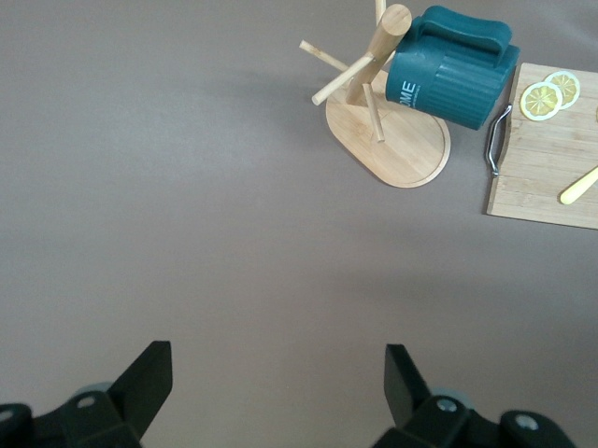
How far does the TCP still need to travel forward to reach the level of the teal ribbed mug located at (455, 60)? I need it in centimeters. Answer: 16.6
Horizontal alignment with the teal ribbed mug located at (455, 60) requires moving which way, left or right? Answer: right
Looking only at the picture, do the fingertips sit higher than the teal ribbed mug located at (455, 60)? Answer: no
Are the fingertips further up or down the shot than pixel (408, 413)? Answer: up
